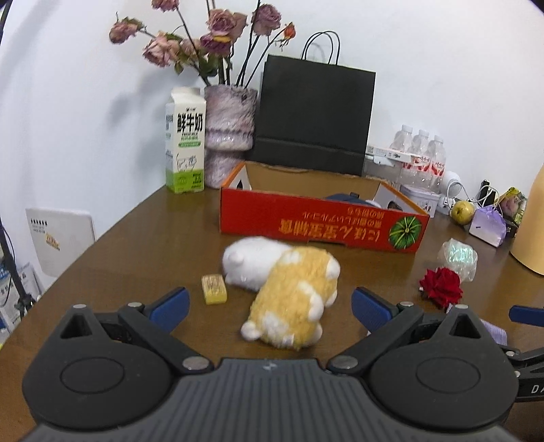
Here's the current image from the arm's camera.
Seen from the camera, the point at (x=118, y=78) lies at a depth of 553 mm.
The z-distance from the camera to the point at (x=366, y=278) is 301 mm.
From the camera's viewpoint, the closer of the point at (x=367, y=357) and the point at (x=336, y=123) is the point at (x=367, y=357).
